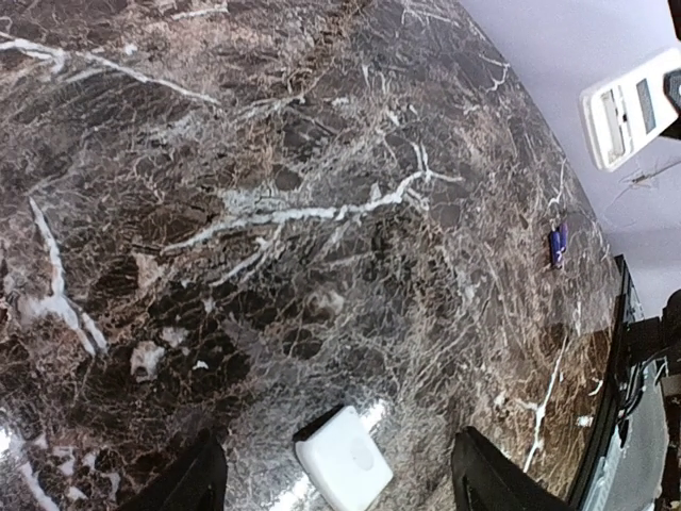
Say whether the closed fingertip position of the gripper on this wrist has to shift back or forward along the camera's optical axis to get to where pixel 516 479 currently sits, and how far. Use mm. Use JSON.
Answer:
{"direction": "back", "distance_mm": 31}

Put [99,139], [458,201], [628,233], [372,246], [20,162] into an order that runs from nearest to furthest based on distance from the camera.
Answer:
[20,162]
[99,139]
[372,246]
[458,201]
[628,233]

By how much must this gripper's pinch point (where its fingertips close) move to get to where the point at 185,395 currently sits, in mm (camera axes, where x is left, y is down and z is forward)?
(60, 1, 38)

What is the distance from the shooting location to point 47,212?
4.65 inches

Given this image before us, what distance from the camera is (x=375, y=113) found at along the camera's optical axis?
0.243m

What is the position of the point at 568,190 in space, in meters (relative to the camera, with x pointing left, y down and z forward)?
(-0.338, -0.096, 0.441)

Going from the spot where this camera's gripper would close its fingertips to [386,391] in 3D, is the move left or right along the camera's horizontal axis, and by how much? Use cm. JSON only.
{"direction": "right", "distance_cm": 2.6}

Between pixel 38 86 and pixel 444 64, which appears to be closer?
pixel 38 86

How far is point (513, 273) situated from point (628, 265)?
502 millimetres

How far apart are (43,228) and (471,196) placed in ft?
0.931

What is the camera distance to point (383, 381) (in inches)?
7.12

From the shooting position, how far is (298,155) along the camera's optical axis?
195 mm

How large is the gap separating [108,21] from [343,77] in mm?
162

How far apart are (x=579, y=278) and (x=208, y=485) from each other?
0.441 meters

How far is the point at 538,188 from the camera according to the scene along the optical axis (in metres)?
0.369

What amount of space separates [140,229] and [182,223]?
0.062 ft

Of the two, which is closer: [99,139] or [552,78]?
[99,139]

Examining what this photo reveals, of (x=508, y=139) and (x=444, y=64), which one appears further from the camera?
(x=508, y=139)

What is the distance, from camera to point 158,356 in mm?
129

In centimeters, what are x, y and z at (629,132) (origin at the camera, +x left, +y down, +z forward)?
(-19.1, -8.0, 17.1)

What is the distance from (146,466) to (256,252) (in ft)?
0.344

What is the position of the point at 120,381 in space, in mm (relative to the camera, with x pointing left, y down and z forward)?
(80, 47, 118)

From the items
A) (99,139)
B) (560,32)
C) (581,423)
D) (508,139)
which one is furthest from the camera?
(560,32)

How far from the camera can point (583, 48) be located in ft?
1.415

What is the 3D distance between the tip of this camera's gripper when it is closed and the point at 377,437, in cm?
8.8

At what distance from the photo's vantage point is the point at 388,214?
0.219 metres

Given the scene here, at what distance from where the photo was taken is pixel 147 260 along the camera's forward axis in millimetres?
137
